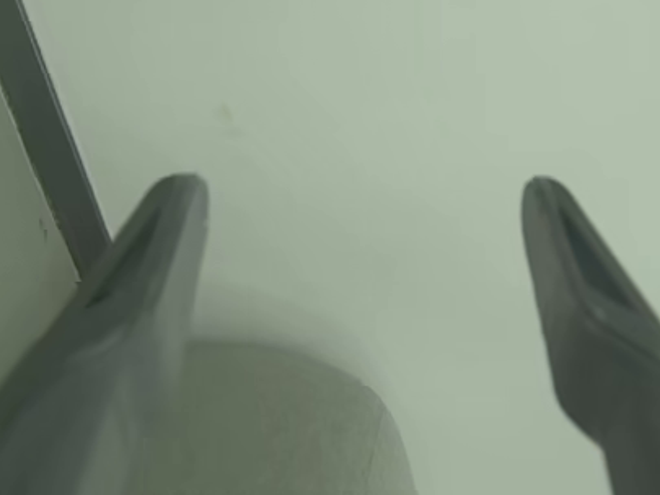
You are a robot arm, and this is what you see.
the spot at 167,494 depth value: 70.6 cm
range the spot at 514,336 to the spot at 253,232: 28.1 cm
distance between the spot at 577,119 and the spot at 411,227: 18.4 cm
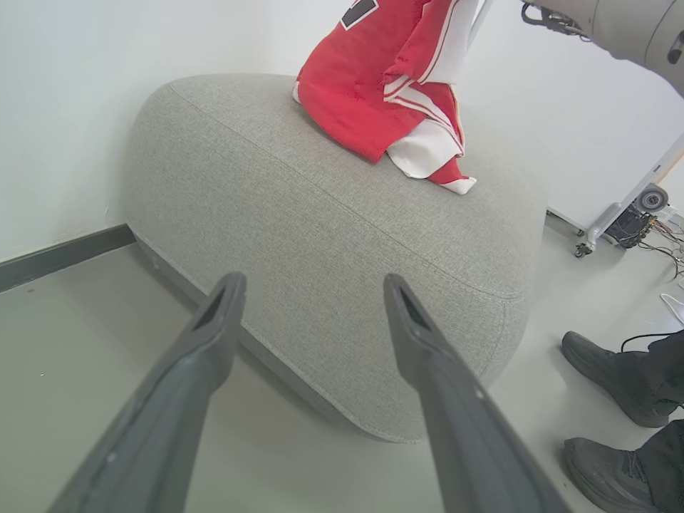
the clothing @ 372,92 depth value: 42.3 cm
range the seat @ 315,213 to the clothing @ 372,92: 16.9 cm
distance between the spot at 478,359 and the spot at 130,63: 57.8 cm
